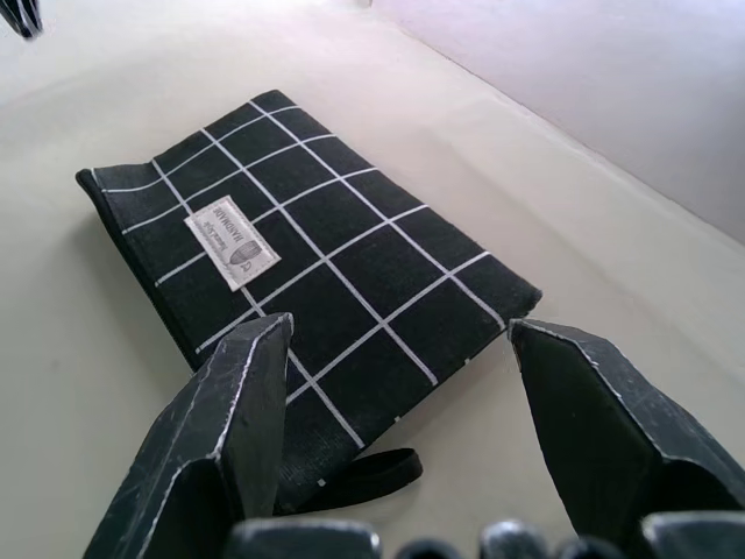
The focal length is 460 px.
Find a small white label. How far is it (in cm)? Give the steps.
Pixel: (239, 250)
Opposite edges: (209, 255), (252, 226)
Span in the image = sqrt((252 - 209)**2 + (255 - 226)**2) = 52 px
True span ~ 2.4 cm
Distance = focal length * true span / span in the image = 460 * 2.4 / 52 = 21.2 cm
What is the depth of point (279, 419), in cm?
8.2
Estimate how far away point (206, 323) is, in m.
0.195
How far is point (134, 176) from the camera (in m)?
0.255
